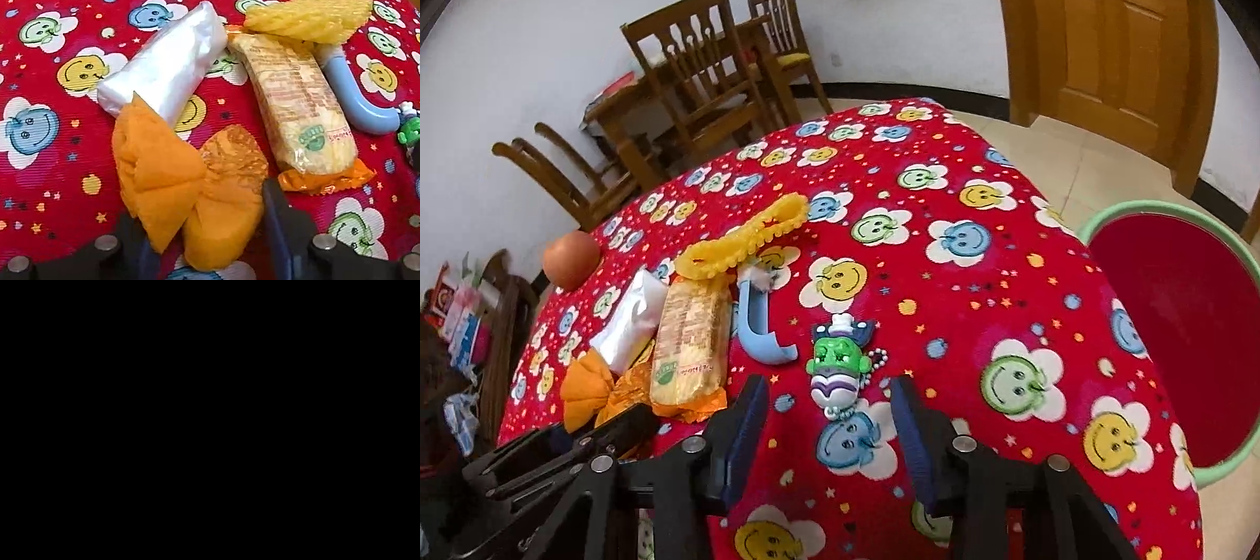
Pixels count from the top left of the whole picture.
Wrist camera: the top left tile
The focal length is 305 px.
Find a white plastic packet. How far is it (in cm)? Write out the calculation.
Position in the image: (169, 66)
Endpoints: (146, 43), (191, 94)
Size in pixels = sqrt((191 - 146)^2 + (94 - 43)^2) = 68 px
Actual size: about 3.1 cm
Distance from the camera = focal length * actual size / size in pixels = 305 * 3.1 / 68 = 13.9 cm
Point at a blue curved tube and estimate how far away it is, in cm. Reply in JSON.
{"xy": [351, 96], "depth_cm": 15.6}
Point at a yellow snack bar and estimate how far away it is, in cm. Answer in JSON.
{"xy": [297, 106], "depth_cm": 13.5}
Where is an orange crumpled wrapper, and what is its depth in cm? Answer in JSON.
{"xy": [191, 181], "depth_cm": 9.7}
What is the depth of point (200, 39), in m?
0.144
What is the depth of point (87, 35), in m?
0.166
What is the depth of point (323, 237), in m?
0.078
